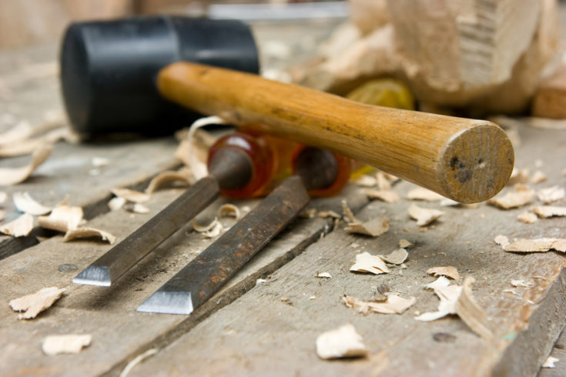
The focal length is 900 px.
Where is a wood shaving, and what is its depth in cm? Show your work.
Pixel: (380, 306)
Opposite edges: (344, 303), (413, 305)
Size in the image = √((413 − 344)² + (305 − 303)²) = 69 px
True size ≈ 2.9 cm
Distance from the camera = focal length × true size ÷ size in the image = 900 × 2.9 ÷ 69 = 37.8 cm
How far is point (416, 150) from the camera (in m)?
0.380
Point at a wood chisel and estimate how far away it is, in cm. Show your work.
Pixel: (225, 177)
Opposite edges: (77, 283), (288, 143)
Size in the image = √((288 − 77)² + (283 − 143)²) = 253 px
True size ≈ 13.2 cm
Distance from the camera = focal length × true size ÷ size in the image = 900 × 13.2 ÷ 253 = 47.0 cm
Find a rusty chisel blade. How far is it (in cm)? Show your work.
Pixel: (229, 251)
Opposite edges: (149, 311), (304, 187)
Size in the image = √((304 − 149)² + (311 − 187)²) = 198 px
True size ≈ 8.9 cm
Distance from the camera = focal length × true size ÷ size in the image = 900 × 8.9 ÷ 198 = 40.5 cm
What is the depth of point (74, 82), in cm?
60.4
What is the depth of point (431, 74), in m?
0.581
